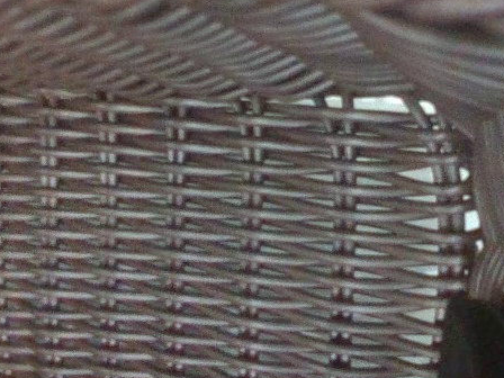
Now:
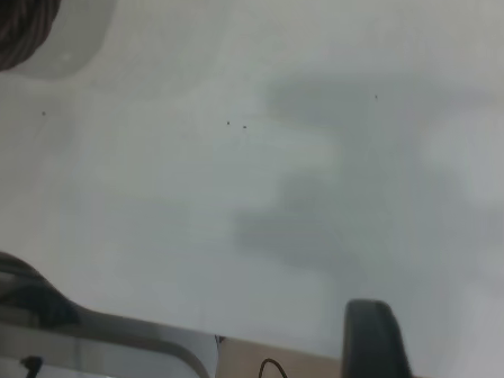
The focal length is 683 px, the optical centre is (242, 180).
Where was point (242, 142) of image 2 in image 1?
out of view
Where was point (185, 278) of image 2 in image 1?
out of view
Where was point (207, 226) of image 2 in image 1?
out of view
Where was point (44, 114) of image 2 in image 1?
out of view
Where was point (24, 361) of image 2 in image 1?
out of view
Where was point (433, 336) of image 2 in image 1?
out of view
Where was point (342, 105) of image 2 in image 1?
out of view
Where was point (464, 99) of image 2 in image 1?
out of view
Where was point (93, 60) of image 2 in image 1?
out of view
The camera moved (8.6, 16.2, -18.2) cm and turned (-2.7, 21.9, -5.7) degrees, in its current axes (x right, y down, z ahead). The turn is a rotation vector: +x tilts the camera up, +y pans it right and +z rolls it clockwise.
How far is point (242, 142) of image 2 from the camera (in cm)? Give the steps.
Same point in image 1: out of view, so can't triangulate
Estimated depth ≈ 40.0 cm
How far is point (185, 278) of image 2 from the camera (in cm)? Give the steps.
Same point in image 1: out of view, so can't triangulate
Estimated depth ≈ 41.0 cm
